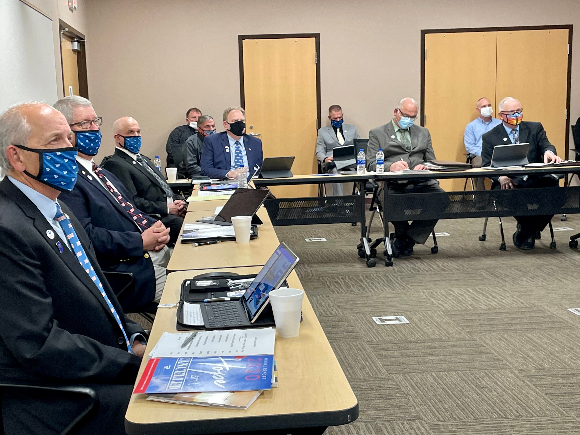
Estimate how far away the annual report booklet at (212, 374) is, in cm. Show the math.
Edges: (141, 376), (272, 372)
Actual span ≈ 26.9 cm
Span in the image = √((272 - 141)² + (376 - 372)²) = 131 px
Focal length ≈ 620 px
Depth = focal length · actual span / span in the image = 620 · 26.9 / 131 = 127.3 cm
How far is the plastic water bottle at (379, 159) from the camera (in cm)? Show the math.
Edges: (380, 148), (379, 174)
Actual span ≈ 21.9 cm
Span in the image = √((380 - 379)² + (174 - 148)²) = 26 px
Depth = focal length · actual span / span in the image = 620 · 21.9 / 26 = 522.2 cm
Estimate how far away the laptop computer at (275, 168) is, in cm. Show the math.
Edges: (259, 177), (294, 157)
Actual span ≈ 34.5 cm
Span in the image = √((294 - 259)² + (177 - 157)²) = 40 px
Depth = focal length · actual span / span in the image = 620 · 34.5 / 40 = 534.8 cm
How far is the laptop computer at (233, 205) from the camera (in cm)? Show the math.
Edges: (201, 220), (269, 191)
Actual span ≈ 37.3 cm
Span in the image = √((269 - 201)² + (220 - 191)²) = 74 px
Depth = focal length · actual span / span in the image = 620 · 37.3 / 74 = 312.5 cm
